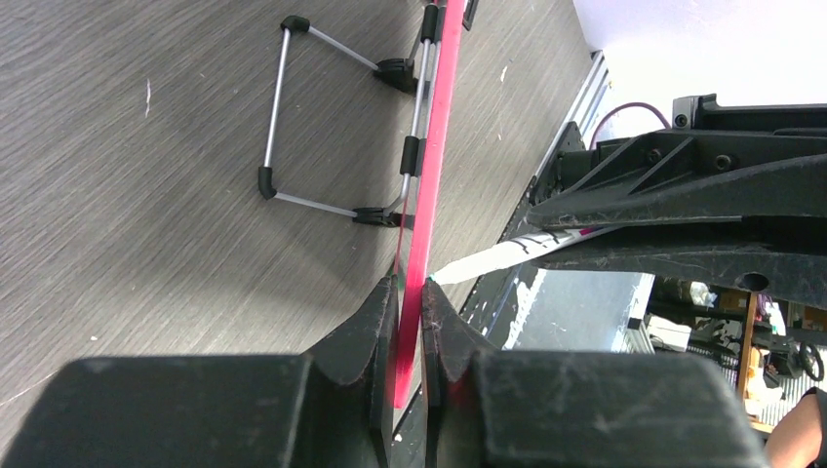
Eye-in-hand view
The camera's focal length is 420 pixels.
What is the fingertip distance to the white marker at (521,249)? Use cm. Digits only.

5.0

